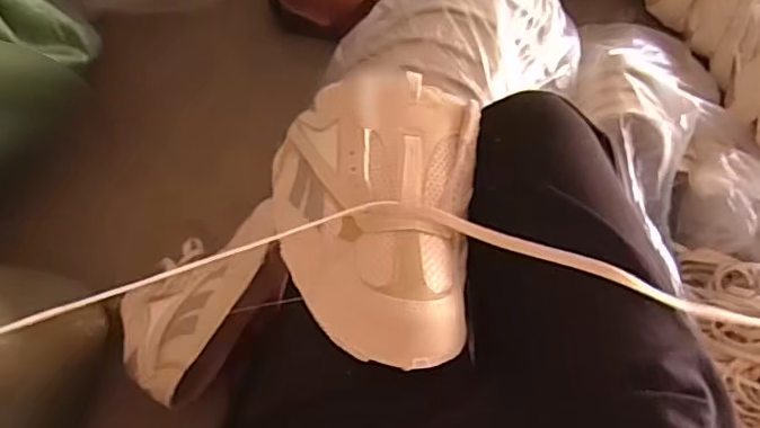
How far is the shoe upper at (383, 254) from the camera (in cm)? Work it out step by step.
Endpoints: (380, 70), (381, 364)
Real size ≈ 18.0 cm
Size in the image = √((381 - 380)² + (364 - 70)²) = 294 px
Focal length ≈ 650 px
Depth = focal length · real size / size in the image = 650 · 18.0 / 294 = 39.8 cm
